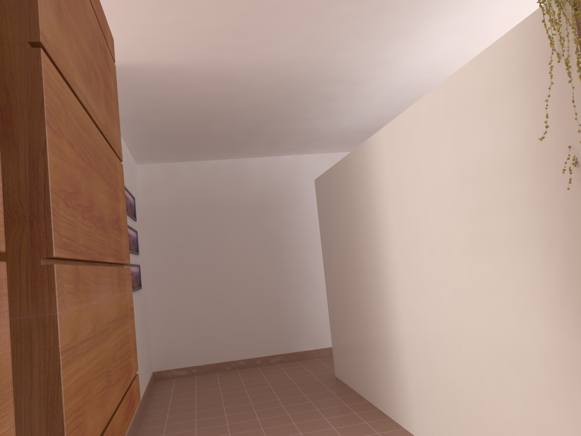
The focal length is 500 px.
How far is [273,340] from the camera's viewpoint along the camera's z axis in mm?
6015

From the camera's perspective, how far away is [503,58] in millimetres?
2022

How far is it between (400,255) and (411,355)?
63 centimetres

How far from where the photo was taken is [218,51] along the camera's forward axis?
3.06 meters

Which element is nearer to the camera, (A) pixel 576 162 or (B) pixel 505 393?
(A) pixel 576 162

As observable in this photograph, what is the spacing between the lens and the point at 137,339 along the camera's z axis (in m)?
4.61

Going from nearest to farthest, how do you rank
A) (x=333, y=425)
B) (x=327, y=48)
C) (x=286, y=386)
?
(x=327, y=48)
(x=333, y=425)
(x=286, y=386)

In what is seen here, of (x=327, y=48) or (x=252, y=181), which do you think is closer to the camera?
(x=327, y=48)

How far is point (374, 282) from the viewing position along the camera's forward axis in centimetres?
372

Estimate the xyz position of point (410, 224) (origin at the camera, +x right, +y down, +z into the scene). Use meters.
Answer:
(0.72, 0.04, 3.02)

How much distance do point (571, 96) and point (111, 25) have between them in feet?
7.11

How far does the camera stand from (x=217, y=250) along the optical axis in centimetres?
600

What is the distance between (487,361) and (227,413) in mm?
2497

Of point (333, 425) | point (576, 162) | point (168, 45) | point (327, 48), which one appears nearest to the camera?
point (576, 162)

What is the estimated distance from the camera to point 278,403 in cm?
427

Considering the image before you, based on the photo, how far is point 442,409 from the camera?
281 centimetres

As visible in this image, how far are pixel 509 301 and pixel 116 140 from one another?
1674 millimetres

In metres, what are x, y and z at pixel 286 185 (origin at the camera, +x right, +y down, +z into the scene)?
(-0.05, -0.40, 6.24)

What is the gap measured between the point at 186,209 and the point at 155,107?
218cm

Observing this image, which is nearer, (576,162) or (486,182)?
(576,162)

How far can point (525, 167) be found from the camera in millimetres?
1945

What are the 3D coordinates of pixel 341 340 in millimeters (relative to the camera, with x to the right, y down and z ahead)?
(477, 1149, 4730)

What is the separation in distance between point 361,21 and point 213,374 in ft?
14.0
